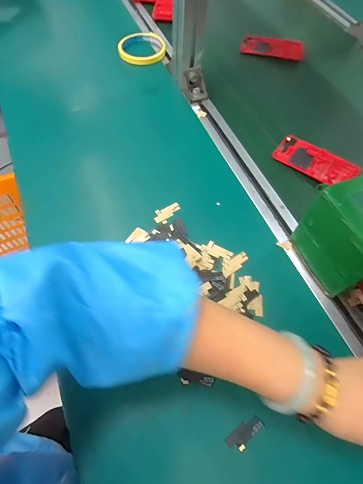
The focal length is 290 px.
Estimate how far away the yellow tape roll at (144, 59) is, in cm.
58.3
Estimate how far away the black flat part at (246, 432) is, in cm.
28.8
